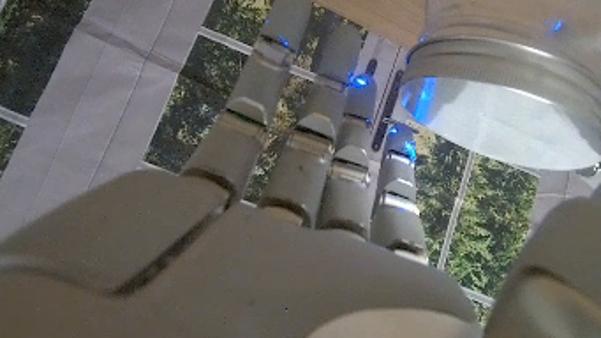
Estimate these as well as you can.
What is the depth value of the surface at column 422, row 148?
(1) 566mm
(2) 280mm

1

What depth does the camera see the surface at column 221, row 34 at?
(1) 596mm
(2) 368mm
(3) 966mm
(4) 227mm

1

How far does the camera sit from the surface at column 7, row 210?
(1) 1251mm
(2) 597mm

2

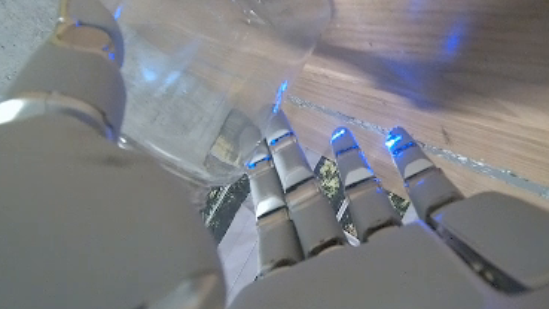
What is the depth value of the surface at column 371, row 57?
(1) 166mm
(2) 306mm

1

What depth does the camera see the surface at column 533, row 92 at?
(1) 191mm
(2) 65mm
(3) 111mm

3

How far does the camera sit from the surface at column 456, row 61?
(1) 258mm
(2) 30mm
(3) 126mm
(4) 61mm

3

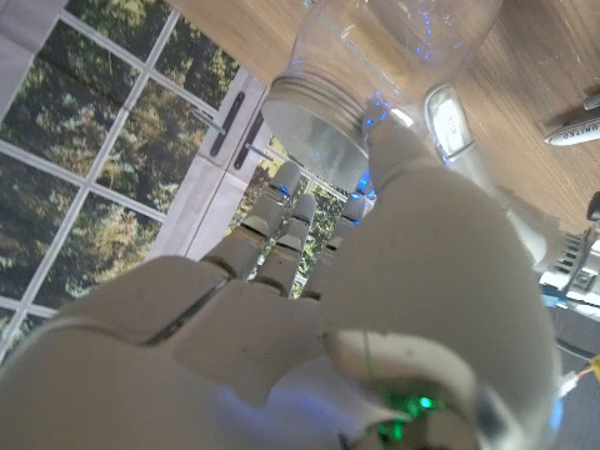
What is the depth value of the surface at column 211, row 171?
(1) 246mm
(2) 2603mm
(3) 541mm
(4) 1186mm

3

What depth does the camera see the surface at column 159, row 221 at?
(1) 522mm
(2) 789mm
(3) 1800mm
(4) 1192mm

1

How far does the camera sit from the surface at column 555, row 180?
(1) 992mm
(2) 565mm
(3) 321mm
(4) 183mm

3

